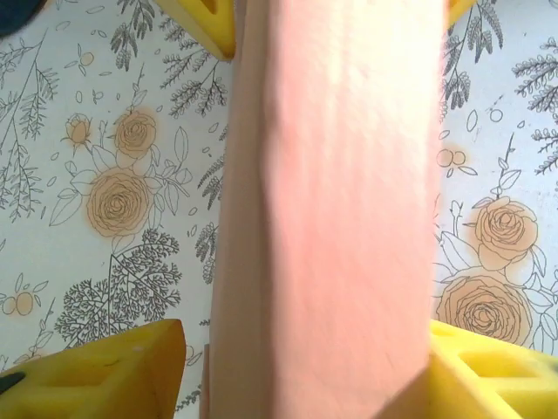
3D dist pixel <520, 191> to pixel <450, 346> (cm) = 12.0
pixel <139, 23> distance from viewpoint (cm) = 21.1
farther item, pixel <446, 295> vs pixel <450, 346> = pixel <446, 295>
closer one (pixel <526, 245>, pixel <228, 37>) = pixel <228, 37>
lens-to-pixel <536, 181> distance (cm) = 15.6
